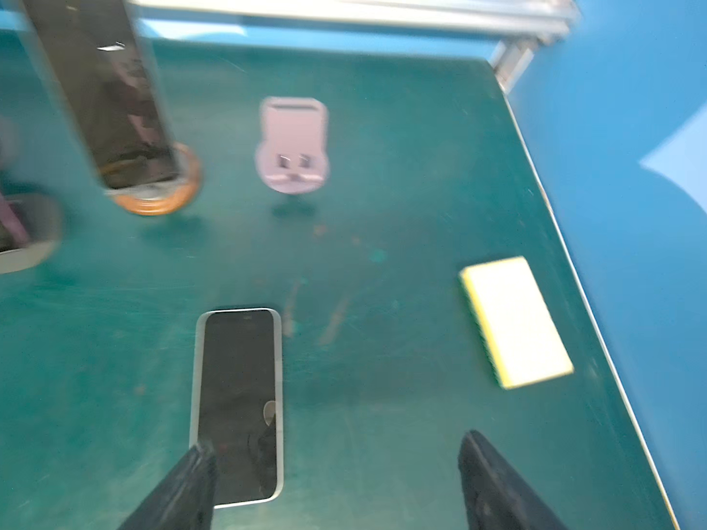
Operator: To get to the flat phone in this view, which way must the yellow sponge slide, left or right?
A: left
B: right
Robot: A: left
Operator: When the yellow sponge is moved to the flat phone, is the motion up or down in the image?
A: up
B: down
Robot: B: down
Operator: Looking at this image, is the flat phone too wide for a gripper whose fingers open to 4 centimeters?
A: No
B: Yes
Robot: B: Yes
